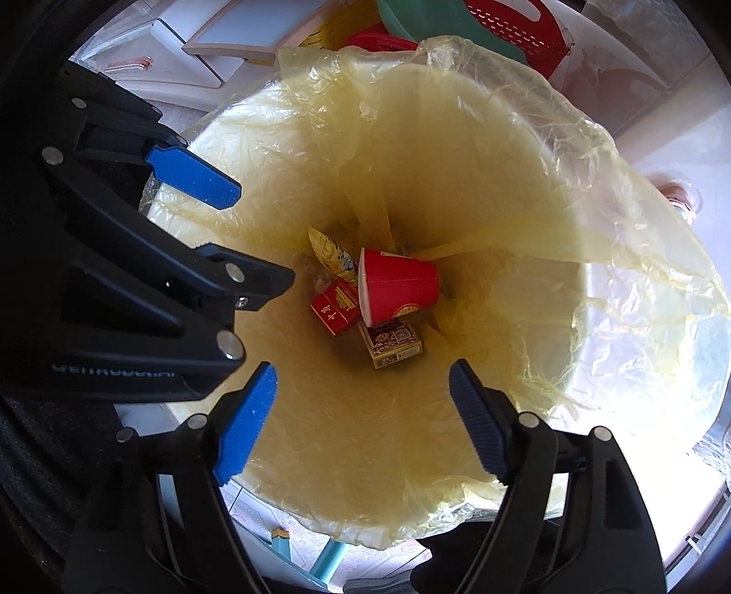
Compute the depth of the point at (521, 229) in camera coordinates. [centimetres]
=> 11.9 cm
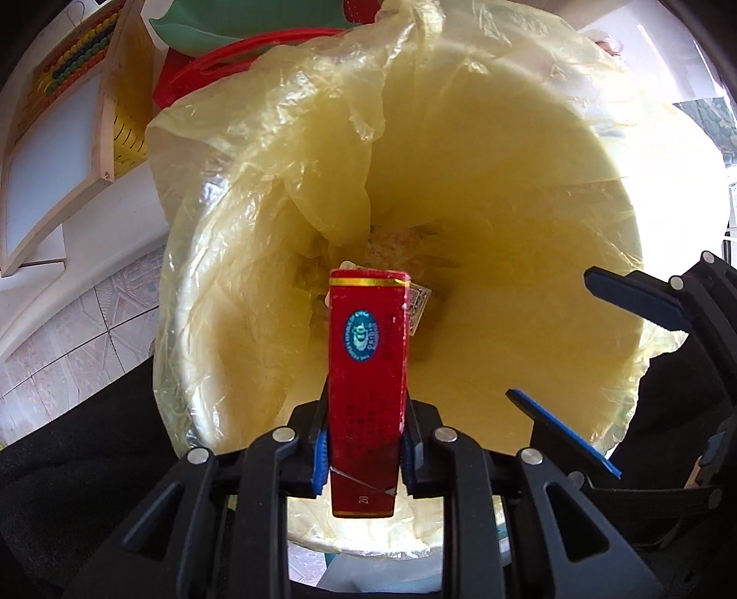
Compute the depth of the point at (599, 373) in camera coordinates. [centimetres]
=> 13.4 cm
